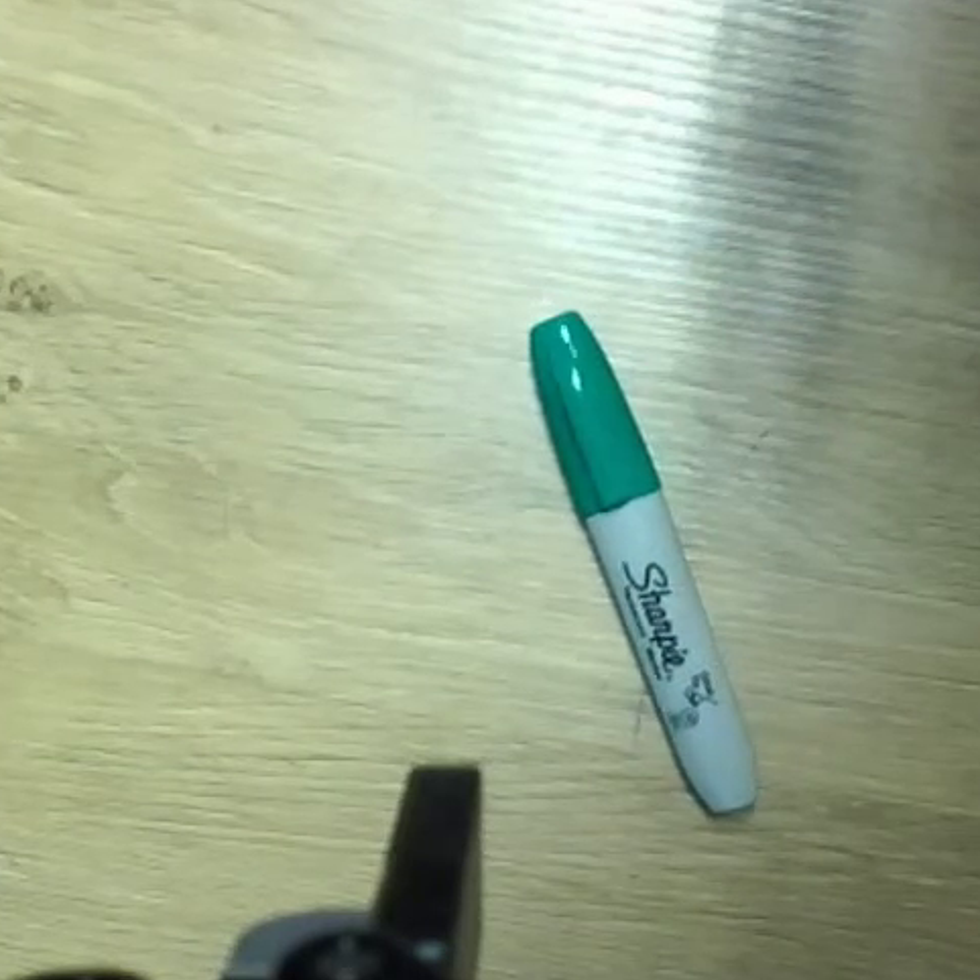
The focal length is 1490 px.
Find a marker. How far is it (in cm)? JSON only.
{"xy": [600, 444], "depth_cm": 38.7}
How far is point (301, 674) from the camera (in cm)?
41.8
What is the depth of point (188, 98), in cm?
39.5
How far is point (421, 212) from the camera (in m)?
0.395
